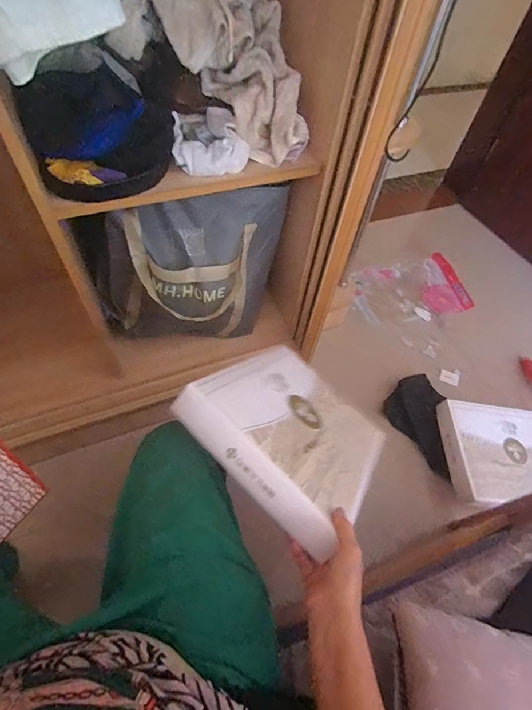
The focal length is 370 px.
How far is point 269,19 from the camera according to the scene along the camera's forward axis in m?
0.681

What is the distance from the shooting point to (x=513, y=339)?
1.689 metres

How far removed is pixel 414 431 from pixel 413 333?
38.9cm

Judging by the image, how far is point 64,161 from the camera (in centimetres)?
59.6

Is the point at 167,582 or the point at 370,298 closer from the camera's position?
the point at 167,582

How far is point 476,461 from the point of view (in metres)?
1.000

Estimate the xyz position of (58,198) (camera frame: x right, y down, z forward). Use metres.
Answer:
(-0.331, -0.248, 0.595)

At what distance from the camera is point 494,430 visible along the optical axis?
1.059m

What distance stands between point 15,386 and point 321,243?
79.6 centimetres

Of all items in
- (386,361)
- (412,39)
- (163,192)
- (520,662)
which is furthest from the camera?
(386,361)

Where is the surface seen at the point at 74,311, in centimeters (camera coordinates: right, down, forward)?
(-46.9, -10.7, 91.5)

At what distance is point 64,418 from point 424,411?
3.337 feet

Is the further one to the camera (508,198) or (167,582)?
(508,198)

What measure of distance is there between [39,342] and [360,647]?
0.892m

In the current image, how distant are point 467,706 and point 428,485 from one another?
0.782 m

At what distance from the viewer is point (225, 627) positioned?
16.18 inches

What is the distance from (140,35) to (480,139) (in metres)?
1.832

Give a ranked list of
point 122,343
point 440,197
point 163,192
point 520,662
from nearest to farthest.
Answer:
point 520,662 < point 163,192 < point 122,343 < point 440,197

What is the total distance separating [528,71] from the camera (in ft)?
5.212

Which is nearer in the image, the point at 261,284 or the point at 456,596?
the point at 456,596

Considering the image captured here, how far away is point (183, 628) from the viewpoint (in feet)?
1.322

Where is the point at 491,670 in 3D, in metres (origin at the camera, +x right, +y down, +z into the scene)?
(0.209, 0.292, 0.346)

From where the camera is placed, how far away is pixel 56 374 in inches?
37.15
